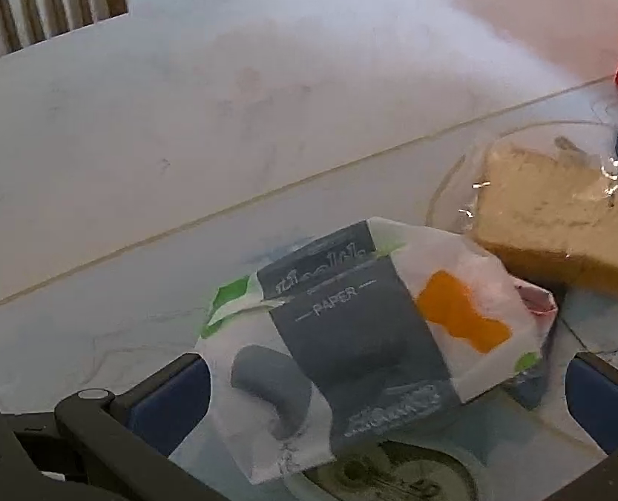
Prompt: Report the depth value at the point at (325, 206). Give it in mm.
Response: Looks like 293 millimetres.

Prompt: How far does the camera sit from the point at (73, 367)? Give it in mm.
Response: It's about 236 millimetres away.

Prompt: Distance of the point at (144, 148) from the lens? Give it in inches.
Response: Maybe 13.2 inches.

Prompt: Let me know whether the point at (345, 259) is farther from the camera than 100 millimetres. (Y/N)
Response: Y.

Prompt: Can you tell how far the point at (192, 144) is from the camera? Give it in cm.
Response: 33.5 centimetres or so.

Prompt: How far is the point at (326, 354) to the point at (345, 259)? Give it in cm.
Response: About 3.3 centimetres.

